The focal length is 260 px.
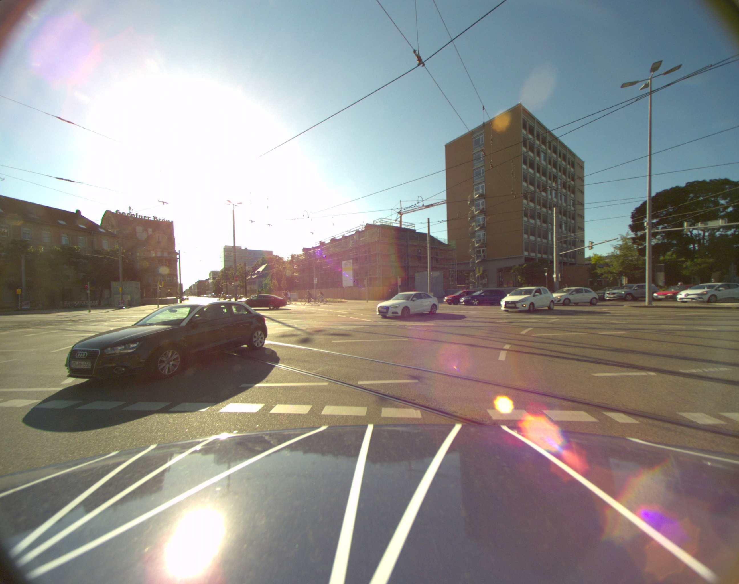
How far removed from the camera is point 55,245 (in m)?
49.0

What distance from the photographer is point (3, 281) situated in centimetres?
3785

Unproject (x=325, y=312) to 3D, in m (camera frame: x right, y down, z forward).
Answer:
(-3.53, 1.37, 20.23)

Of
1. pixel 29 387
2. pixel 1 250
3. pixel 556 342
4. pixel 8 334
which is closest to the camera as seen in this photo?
pixel 29 387

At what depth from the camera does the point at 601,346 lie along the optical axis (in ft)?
23.2

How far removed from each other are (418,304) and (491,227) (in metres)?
51.2

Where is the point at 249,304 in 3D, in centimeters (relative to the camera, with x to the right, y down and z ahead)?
(-1141, 88, 2444)

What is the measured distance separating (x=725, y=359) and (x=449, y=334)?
617cm

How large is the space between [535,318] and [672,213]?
61.4m

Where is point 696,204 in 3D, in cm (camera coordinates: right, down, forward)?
(5706, -1580, 4554)

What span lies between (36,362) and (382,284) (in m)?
40.5

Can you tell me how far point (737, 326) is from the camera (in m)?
9.46

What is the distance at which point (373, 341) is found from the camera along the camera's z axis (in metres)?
8.83

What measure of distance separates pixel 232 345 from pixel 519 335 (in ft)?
29.1

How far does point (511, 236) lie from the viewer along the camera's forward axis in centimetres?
5405

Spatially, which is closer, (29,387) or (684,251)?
(29,387)

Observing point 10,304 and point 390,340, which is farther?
point 10,304

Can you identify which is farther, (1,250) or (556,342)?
(1,250)

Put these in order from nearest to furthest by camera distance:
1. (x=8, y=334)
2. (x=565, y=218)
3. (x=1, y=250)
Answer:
(x=8, y=334), (x=1, y=250), (x=565, y=218)

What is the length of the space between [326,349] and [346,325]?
4.84 metres

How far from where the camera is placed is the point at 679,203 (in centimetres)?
4730

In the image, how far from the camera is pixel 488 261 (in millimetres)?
58562

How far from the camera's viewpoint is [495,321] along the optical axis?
12.9 m
